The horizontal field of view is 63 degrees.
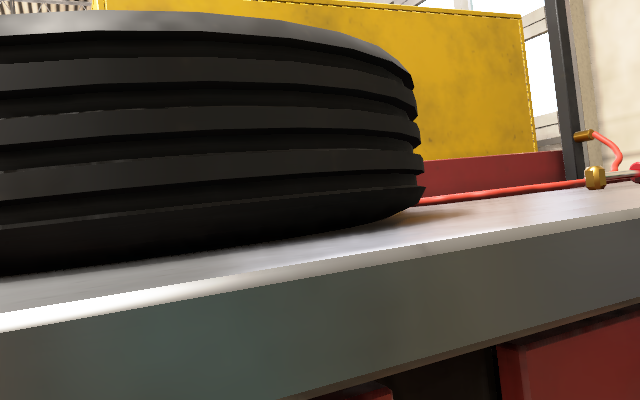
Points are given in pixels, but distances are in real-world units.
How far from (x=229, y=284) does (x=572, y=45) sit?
317.4 centimetres

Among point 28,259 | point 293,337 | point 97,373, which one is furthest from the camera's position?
point 28,259

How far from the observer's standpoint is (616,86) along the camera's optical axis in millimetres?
2781

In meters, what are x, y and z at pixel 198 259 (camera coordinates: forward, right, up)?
(0.223, -0.052, -0.025)

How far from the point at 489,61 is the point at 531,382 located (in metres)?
1.05

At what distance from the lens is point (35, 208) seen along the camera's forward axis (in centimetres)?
22.7

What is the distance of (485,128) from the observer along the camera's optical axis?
112.8 cm

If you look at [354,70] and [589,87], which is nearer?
[354,70]

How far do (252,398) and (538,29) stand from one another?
134.73 inches

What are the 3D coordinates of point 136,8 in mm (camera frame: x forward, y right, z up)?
(829, -289, 302)

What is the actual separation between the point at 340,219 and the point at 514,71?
101.8 centimetres

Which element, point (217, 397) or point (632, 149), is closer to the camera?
point (217, 397)

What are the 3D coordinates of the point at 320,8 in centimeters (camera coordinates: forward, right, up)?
(97.2, 0.1, 35.4)

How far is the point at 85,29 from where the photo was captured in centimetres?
22.6

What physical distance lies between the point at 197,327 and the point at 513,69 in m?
1.18

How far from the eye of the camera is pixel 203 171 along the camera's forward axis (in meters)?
0.24

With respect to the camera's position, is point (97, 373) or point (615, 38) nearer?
point (97, 373)

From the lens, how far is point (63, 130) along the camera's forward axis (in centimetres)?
22.3

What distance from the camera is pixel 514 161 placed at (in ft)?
3.56

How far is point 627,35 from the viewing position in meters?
2.70

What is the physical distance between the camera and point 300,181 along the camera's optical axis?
271mm

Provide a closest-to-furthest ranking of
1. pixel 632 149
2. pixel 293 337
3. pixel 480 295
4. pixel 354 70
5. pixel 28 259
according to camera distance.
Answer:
pixel 293 337 → pixel 480 295 → pixel 28 259 → pixel 354 70 → pixel 632 149

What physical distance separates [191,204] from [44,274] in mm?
74
